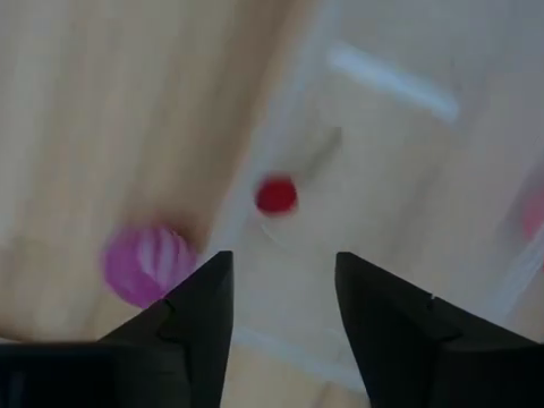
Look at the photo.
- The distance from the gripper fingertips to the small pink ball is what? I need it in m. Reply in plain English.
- The separation between the fingertips and the small pink ball measures 0.102 meters.
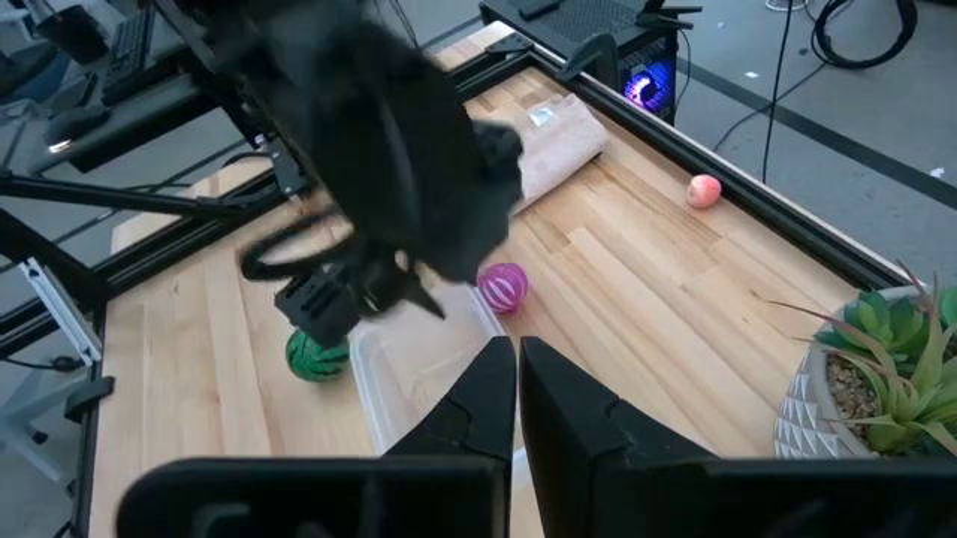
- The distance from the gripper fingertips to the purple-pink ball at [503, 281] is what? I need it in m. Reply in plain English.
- The separation between the fingertips and the purple-pink ball at [503, 281] measures 0.353 meters.
